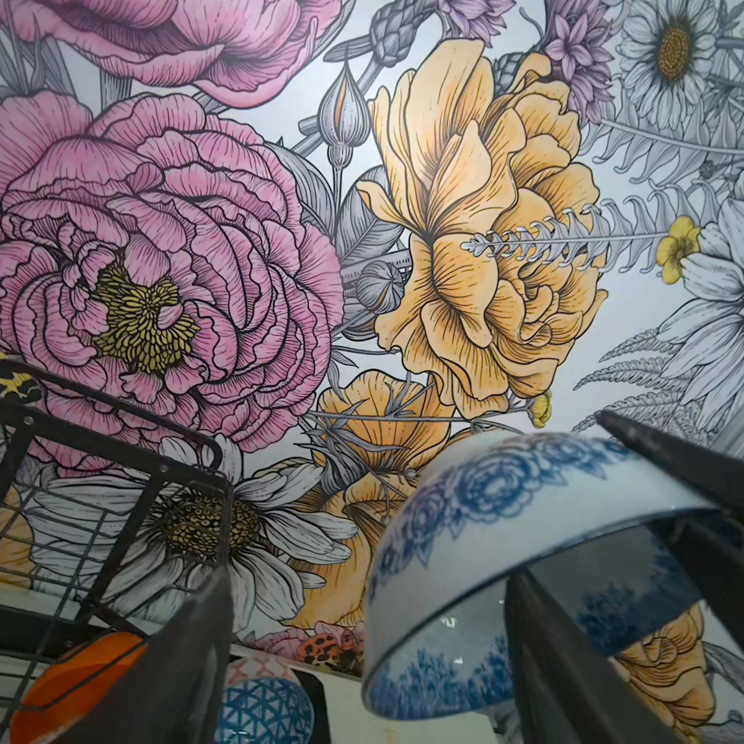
The side of the gripper that the orange bowl seen at (x=73, y=682) is on is the left.
The lateral and vertical move bringing the gripper in line with the blue-white floral bowl seen at (x=531, y=548) is 3.6 centimeters right and 1.3 centimeters up.
In the pointing direction, the distance still to close between the jaws and the orange bowl seen at (x=73, y=682) is 11.6 centimeters.
The gripper, to aim squarely at the orange bowl seen at (x=73, y=682), must move in the image down.
The camera sees the blue-white floral bowl seen at (x=531, y=548) at a depth of 9.1 centimeters.
